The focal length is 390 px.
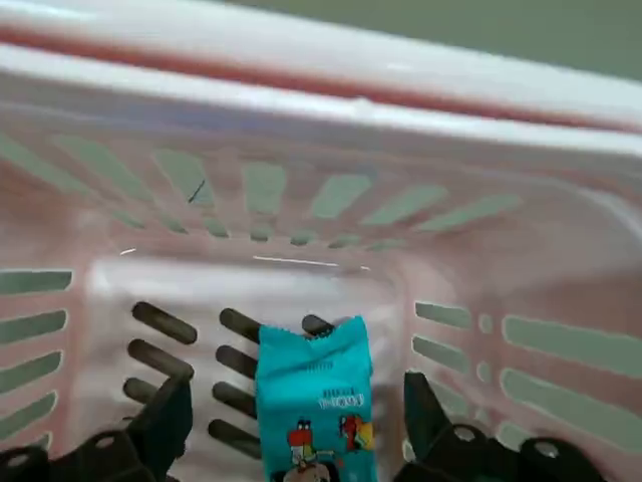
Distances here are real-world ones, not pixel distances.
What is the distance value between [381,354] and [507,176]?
150mm

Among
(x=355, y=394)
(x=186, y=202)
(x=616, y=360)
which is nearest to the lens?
(x=616, y=360)

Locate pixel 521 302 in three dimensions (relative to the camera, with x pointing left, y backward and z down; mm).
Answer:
(-56, -109, 17)

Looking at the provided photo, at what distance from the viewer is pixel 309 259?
0.196 metres

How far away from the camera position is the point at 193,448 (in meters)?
0.188

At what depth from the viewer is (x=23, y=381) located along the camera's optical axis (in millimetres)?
146

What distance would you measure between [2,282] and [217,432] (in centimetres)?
11.4

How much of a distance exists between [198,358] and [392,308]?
10.1cm

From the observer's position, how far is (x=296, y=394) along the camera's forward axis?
166 millimetres

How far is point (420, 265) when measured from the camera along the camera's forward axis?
0.543 ft

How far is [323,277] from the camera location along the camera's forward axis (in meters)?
0.200

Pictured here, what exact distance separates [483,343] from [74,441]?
18.3 cm

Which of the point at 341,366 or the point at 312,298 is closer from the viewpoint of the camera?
the point at 341,366

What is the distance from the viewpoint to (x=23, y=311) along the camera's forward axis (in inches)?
5.58

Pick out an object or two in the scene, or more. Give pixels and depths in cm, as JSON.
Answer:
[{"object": "teal packet", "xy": [314, 400], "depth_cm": 16.5}]

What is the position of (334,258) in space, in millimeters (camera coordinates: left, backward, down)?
(-6, -195, 8)

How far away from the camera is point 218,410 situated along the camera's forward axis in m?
0.191

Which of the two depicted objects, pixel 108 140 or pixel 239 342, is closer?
pixel 108 140
